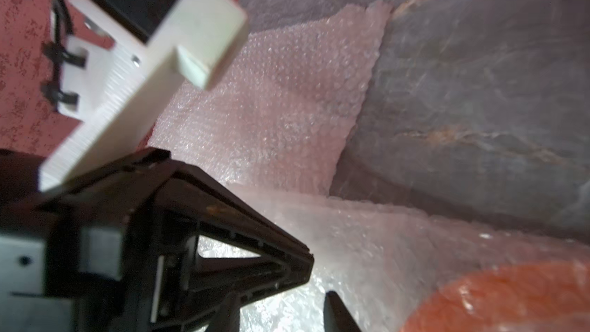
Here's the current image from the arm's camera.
up-down alignment to the covered orange plate at pixel 509,313, tool frame = Down: 0.5 cm
the covered orange plate at pixel 509,313 left or right of hand = Right
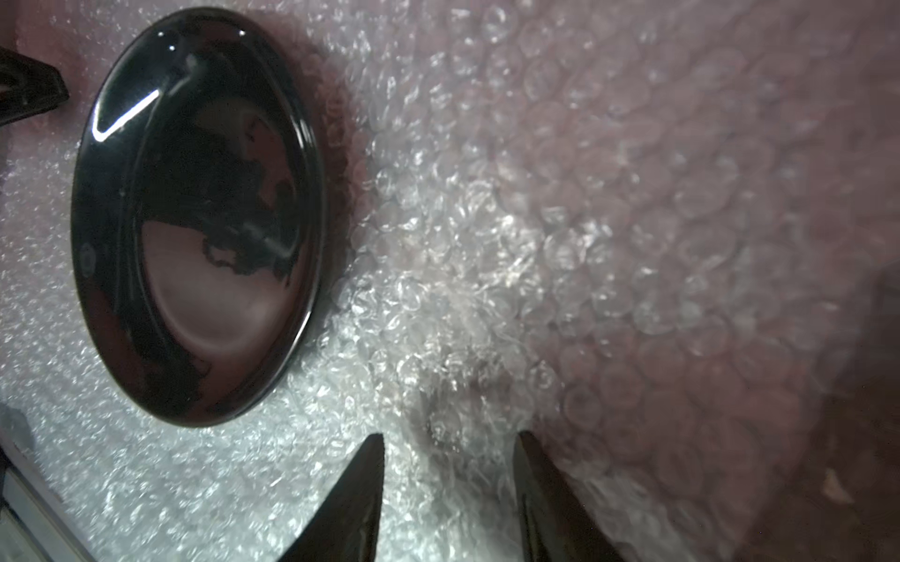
up-down alignment to the plate at pixel 195,214, tool frame = Up: 4.8 cm
the plate at pixel 195,214 left or right of hand = Left
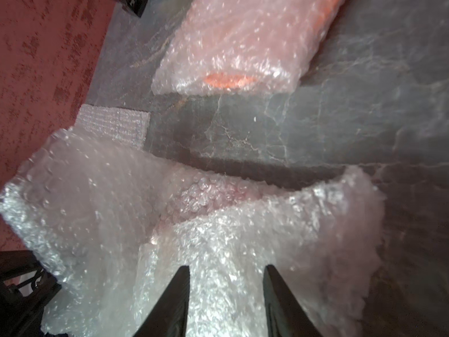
up-down alignment to the orange plate at pixel 230,80, tool frame = Up: 7.8 cm
